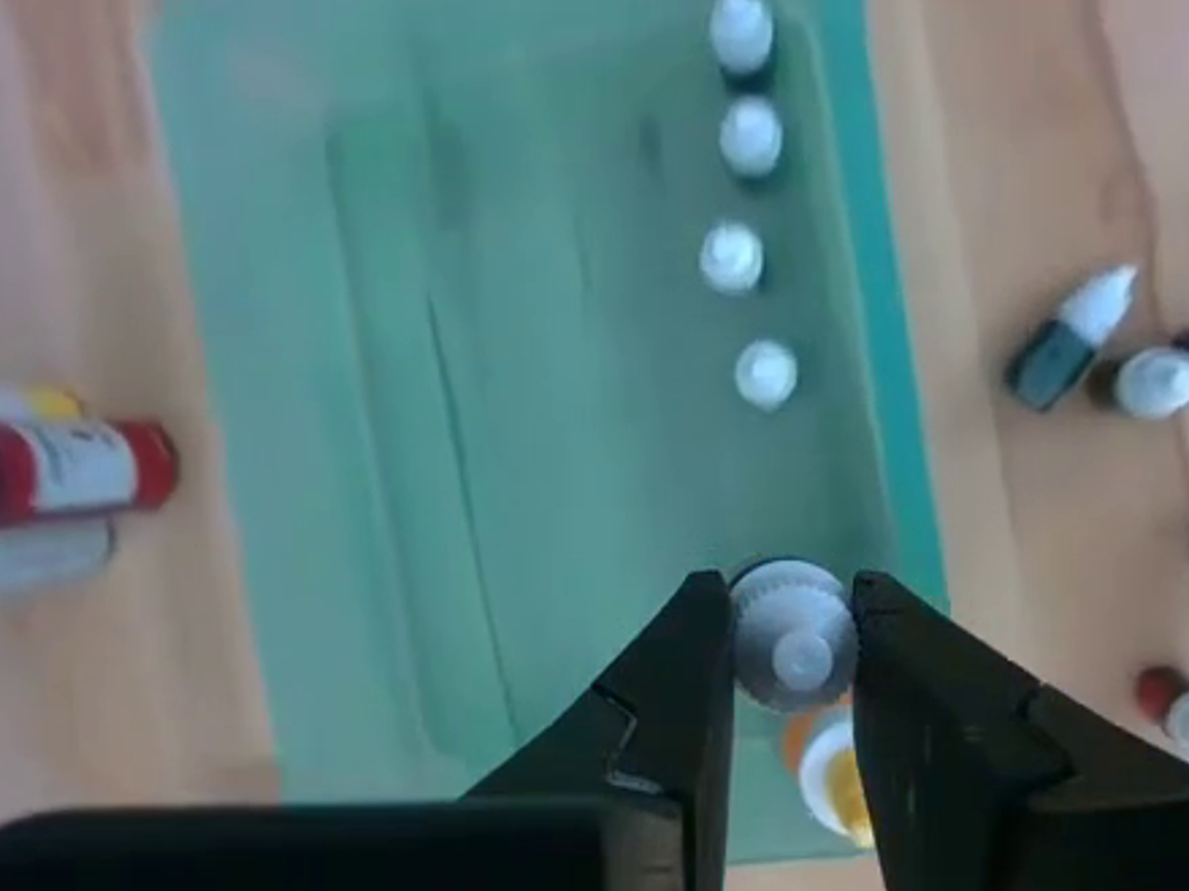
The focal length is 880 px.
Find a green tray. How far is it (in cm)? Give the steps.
Pixel: (459, 188)
Endpoints: (215, 408), (901, 310)
Span in pixels = sqrt((901 - 215)**2 + (408 - 310)**2) = 693 px
Real span ~ 23.7 cm
Depth = focal length * real span / span in pixels = 880 * 23.7 / 693 = 30.1 cm
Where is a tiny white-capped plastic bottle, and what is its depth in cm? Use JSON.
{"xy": [794, 635], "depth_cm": 9.5}
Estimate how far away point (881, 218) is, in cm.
27.8
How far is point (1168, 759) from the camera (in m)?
0.06
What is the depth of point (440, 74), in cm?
29.1
